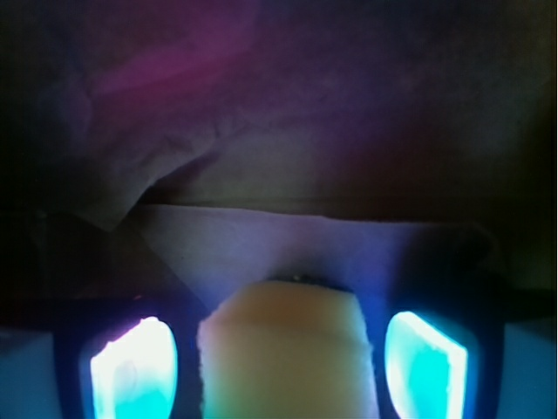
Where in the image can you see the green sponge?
(287,348)

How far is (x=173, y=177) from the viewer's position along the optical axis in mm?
97
